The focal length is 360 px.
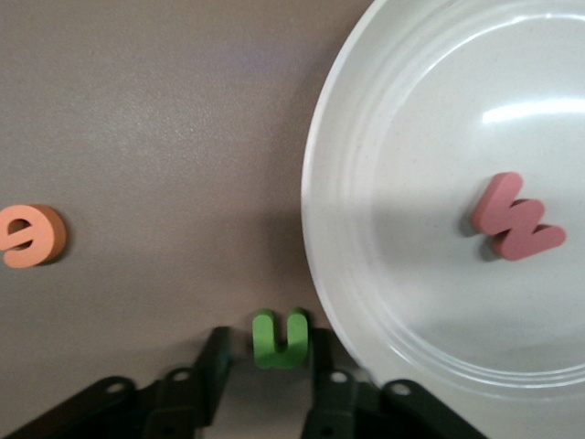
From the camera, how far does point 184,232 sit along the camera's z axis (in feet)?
0.490

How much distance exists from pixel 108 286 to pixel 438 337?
0.468 feet

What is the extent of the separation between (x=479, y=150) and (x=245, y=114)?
95mm

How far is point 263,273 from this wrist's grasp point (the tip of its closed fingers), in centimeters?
3.9

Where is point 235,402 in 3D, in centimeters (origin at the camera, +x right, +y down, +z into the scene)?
(-2.7, 8.2, 15.8)

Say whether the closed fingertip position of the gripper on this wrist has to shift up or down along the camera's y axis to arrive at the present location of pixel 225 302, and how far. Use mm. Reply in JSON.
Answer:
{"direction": "up", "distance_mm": 25}

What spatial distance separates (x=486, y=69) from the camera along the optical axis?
0.137 meters

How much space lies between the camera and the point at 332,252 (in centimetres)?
13.9

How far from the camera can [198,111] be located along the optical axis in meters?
0.144

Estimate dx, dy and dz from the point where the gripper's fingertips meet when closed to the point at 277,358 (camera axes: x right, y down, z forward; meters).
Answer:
(0.004, -0.003, -0.017)

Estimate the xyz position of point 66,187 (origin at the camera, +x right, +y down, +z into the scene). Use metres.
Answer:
(-0.096, -0.014, 0.148)

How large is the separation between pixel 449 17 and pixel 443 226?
0.079 meters

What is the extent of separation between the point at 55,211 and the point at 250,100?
95mm

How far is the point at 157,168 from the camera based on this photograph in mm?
147

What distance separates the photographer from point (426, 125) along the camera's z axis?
13.9 cm

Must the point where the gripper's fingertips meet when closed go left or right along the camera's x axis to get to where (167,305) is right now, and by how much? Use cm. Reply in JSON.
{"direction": "left", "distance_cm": 4.4}

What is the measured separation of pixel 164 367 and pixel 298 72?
0.455 ft

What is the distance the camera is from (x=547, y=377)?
0.489 ft

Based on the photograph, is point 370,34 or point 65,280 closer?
point 370,34

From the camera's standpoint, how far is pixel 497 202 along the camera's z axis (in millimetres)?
138

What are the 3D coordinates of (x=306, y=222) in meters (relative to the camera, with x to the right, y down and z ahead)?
(0.004, 0.001, 0.132)

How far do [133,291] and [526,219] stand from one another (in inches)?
6.51

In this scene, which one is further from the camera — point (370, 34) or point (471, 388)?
point (471, 388)

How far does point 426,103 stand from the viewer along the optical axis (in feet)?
0.452

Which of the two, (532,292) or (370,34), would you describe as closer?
(370,34)
